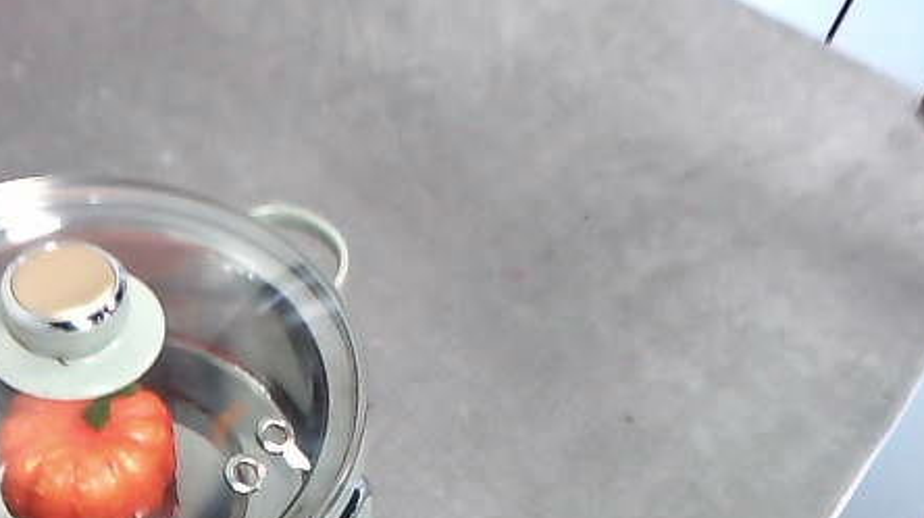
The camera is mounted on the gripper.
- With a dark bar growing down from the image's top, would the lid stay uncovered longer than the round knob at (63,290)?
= yes
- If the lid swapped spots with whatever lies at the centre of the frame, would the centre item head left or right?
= left
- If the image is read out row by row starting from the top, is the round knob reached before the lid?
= yes
